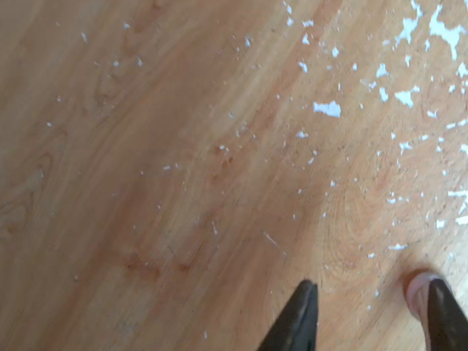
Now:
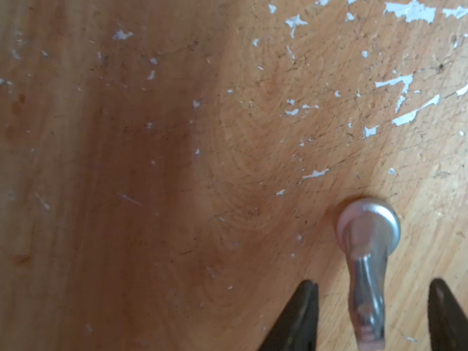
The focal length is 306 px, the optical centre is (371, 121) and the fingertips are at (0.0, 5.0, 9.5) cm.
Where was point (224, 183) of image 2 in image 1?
[335, 241]
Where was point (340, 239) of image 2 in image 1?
[409, 302]
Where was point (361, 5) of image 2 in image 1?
[446, 143]
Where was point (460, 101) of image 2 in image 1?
out of view
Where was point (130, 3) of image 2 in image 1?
[312, 118]
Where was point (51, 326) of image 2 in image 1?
[179, 326]
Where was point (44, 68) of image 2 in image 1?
[250, 144]
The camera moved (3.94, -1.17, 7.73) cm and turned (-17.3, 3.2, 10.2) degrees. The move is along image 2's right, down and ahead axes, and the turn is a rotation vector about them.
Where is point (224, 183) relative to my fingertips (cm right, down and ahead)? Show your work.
Same point in image 1: (335, 241)
Lens distortion: small
Corrected for the turn = (335, 241) rotated by (17.3, -3.2, -10.2) degrees = (333, 149)
Disparity in x = 333 - 224 = 109 px
Pixels from centre = 333 - 371 = -38 px
Depth = (focal length * move right - pixels from centre * move ahead) / disparity = (306 * 3.94 - (-38) * 7.73) / 109 = (1205.64 - (-293.74)) / 109 = 1499.38 / 109 = 13.8 cm
Right of the camera: about -6.6 cm
Down from the camera: about 2.6 cm
From the fingertips = (right, down, depth) - fingertips = (-6.6, 2.6, 13.8) - (0.0, 5.0, 9.5) = (-6.6, -2.4, 4.3) cm
Would closing now pinch that exact spot? no
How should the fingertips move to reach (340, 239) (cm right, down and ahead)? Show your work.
Same point in image 1: (409, 302)
Lens distortion: small
Corrected for the turn = (409, 302) rotated by (17.3, -3.2, -10.2) degrees = (408, 186)
Disparity in x = 408 - 340 = 68 px
Pixels from centre = 408 - 371 = 37 px
Depth = (focal length * move right - pixels from centre * move ahead) / disparity = (306 * 3.94 - 37 * 7.73) / 68 = (1205.64 - 286.01) / 68 = 919.63 / 68 = 13.5 cm
Right of the camera: about -1.4 cm
Down from the camera: about 4.9 cm
From the fingertips = (right, down, depth) - fingertips = (-1.4, 4.9, 13.5) - (0.0, 5.0, 9.5) = (-1.4, -0.1, 4.0) cm
Would closing now pinch that exact spot? no
